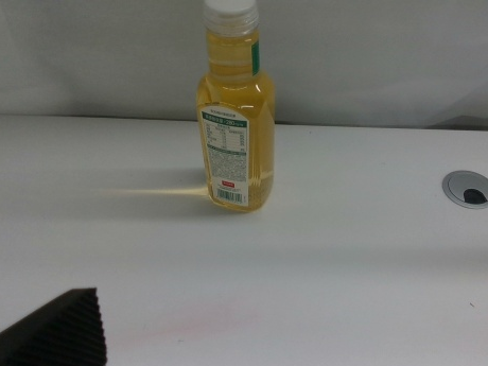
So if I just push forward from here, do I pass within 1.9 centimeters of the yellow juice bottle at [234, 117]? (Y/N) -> N.
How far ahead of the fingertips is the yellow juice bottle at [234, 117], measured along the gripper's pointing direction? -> 11.2 inches.
